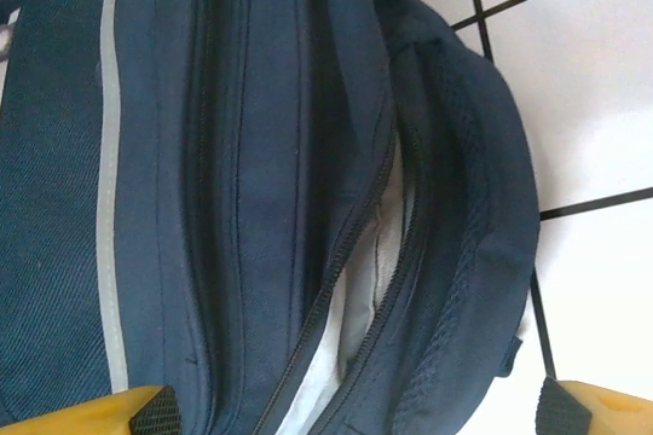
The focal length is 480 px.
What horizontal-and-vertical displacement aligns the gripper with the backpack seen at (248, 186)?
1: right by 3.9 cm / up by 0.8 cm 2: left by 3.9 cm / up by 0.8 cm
2
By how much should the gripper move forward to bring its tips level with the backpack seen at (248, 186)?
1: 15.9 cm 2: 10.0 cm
2
